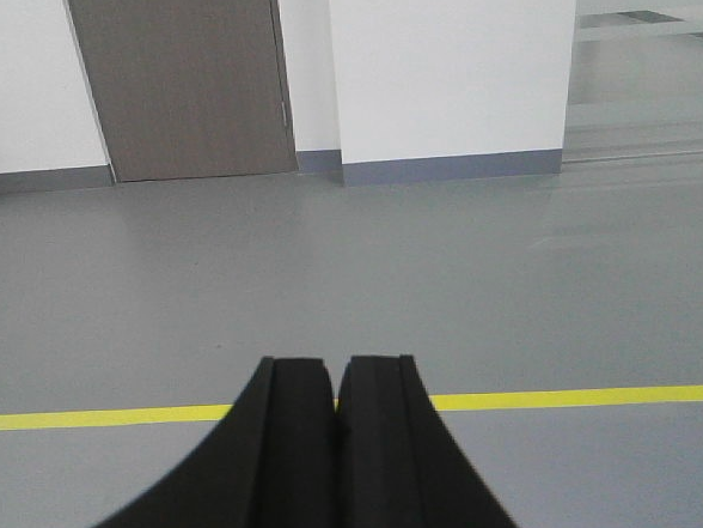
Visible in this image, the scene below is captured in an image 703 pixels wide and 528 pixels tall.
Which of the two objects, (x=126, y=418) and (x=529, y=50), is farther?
(x=529, y=50)

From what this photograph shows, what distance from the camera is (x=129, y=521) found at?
89 millimetres

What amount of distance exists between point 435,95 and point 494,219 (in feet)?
1.91

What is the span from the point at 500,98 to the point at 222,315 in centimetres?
141.5

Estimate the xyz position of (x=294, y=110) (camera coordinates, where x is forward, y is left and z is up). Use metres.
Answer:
(2.626, 0.255, 0.689)

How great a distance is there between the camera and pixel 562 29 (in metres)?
2.24

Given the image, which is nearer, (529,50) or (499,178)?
(529,50)

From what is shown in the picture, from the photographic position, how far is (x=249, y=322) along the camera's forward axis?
1.70 meters

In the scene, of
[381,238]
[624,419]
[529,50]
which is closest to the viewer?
[624,419]

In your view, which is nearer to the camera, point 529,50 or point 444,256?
point 444,256

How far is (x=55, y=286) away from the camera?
197.5cm

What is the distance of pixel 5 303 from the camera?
74.87 inches

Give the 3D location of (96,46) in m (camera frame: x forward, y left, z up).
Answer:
(2.519, 1.106, 0.944)

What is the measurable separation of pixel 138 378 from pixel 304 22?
1646 millimetres

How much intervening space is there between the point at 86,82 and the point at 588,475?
2.48 metres

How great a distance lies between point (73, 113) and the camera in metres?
2.66

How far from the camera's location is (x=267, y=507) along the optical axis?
0.309ft

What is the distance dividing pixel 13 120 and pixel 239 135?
103.8 centimetres

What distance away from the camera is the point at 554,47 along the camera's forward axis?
7.436ft

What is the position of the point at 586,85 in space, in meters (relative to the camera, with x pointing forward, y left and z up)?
(2.398, -0.948, 0.721)

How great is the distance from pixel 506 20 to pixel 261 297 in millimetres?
1397

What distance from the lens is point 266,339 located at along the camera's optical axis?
161.9 cm

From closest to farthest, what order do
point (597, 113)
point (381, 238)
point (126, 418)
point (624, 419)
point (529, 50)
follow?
point (624, 419)
point (126, 418)
point (381, 238)
point (529, 50)
point (597, 113)
